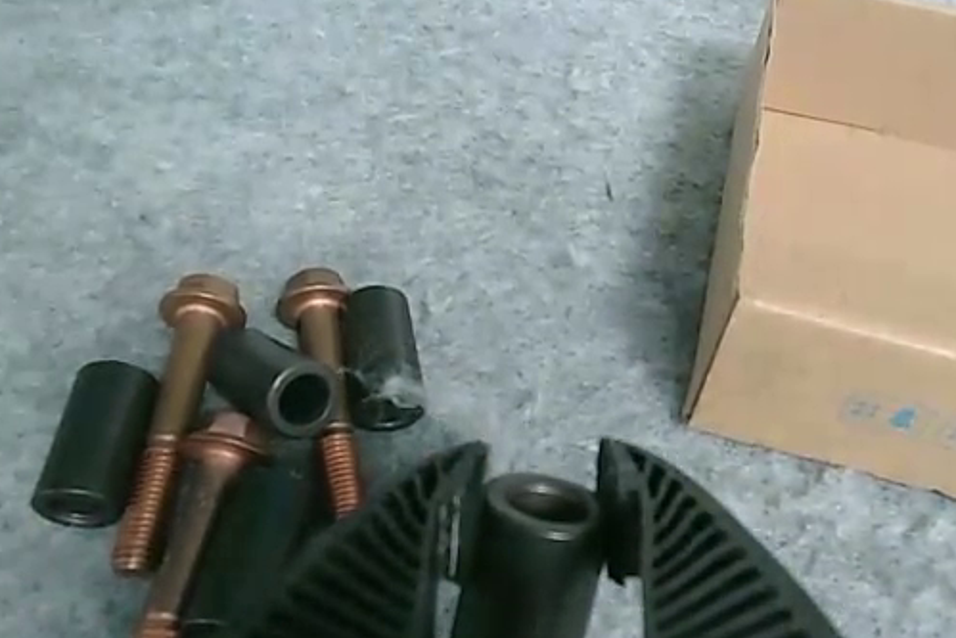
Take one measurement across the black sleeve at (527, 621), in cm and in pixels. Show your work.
True size ≈ 1.9 cm
Opposite edges: (458, 604), (585, 635)
Apparent size = √((585 − 458)² + (635 − 604)²) = 131 px
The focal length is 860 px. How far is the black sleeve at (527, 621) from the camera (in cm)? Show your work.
Distance from the camera = focal length × true size ÷ apparent size = 860 × 1.9 ÷ 131 = 12.5 cm
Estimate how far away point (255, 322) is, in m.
0.235
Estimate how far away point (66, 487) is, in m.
0.190
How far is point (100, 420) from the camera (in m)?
0.199
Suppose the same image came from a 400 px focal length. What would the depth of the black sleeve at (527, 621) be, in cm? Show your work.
Distance from the camera = focal length × true size ÷ apparent size = 400 × 1.9 ÷ 131 = 5.8 cm
